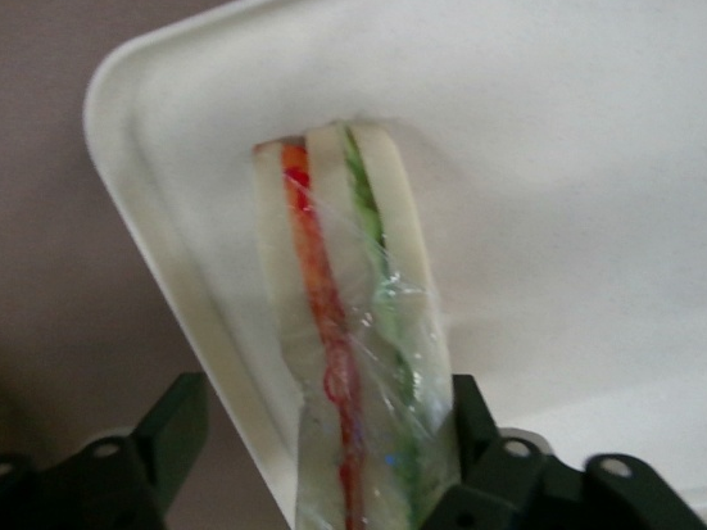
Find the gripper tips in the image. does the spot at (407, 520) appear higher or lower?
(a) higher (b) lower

(b) lower

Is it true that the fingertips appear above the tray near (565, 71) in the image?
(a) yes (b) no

(b) no

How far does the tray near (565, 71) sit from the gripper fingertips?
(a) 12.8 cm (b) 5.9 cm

(a) 12.8 cm

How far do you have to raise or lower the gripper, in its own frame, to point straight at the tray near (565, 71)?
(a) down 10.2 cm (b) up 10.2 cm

(b) up 10.2 cm

